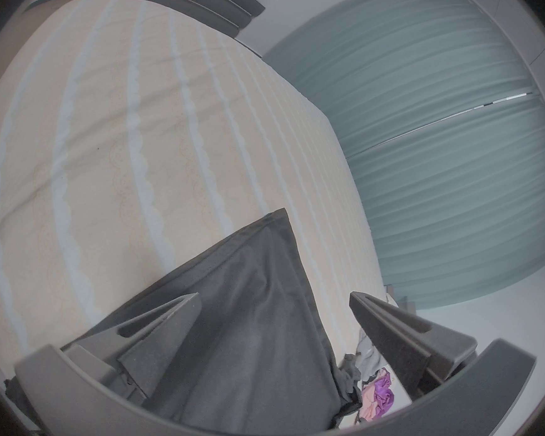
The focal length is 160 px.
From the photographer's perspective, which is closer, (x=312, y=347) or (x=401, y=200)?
(x=312, y=347)

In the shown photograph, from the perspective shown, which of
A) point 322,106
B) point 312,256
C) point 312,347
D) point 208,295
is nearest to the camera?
point 208,295

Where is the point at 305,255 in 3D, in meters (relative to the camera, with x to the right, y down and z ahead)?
(0.061, 0.072, 0.299)

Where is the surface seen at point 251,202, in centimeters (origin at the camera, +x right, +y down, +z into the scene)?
(-3.1, -2.2, 23.1)

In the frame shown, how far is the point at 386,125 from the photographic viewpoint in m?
1.058

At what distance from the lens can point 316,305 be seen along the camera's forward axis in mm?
271

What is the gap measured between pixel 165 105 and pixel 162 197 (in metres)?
0.122

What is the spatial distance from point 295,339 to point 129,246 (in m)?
0.247

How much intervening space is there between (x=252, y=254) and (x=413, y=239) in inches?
62.47

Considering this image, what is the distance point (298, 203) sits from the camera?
0.333 metres

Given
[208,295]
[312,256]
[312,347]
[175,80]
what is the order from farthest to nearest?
[312,256] > [312,347] > [175,80] > [208,295]

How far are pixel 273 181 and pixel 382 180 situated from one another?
4.369ft

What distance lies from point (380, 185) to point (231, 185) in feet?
4.684

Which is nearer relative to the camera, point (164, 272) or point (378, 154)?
point (164, 272)

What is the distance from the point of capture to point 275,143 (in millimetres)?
328

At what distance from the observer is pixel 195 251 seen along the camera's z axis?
153 mm

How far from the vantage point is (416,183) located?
40.89 inches

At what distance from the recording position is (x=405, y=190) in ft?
3.634

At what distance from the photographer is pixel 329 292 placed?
338mm

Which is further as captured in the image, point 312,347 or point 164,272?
point 312,347

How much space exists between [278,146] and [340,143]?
4.146ft

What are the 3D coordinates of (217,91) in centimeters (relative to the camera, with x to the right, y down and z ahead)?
(-9.7, -22.1, 23.3)

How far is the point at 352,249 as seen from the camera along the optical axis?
56.4 centimetres
